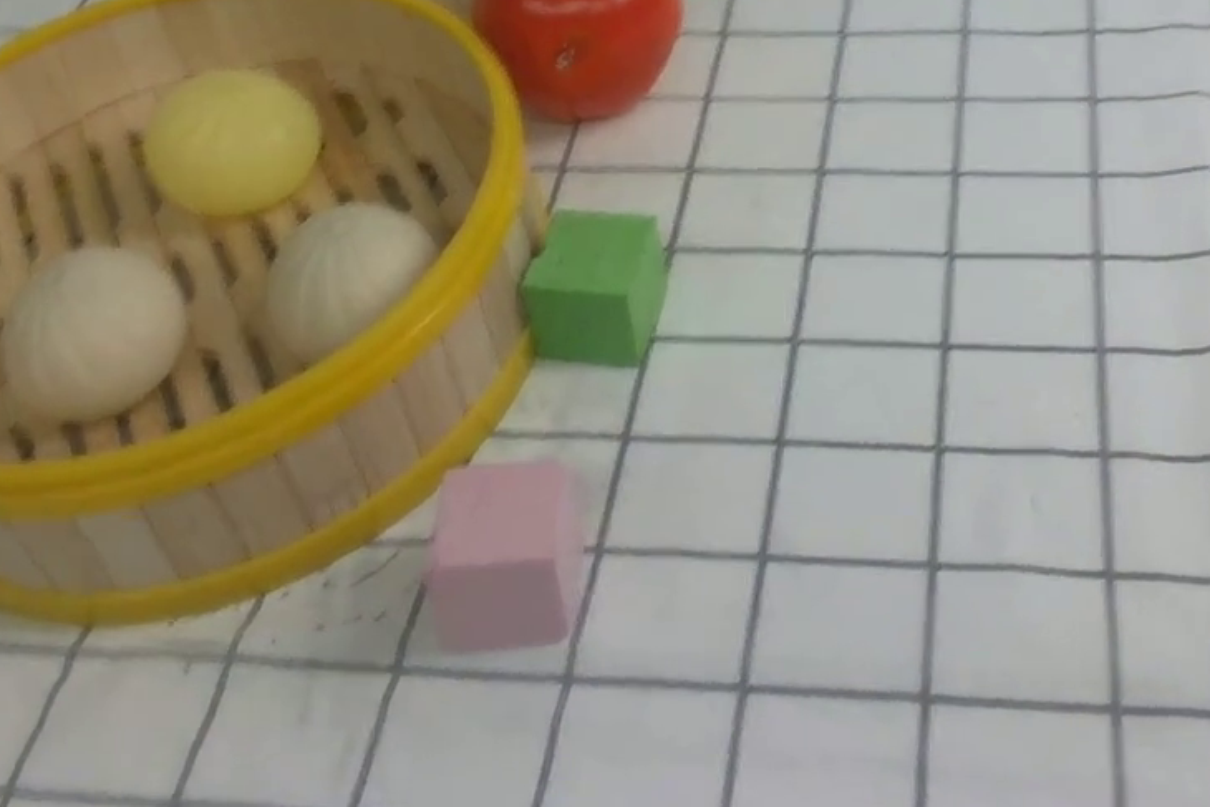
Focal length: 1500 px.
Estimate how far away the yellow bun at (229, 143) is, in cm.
48.0
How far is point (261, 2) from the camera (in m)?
0.56
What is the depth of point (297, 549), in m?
0.43
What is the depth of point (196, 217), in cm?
51.6
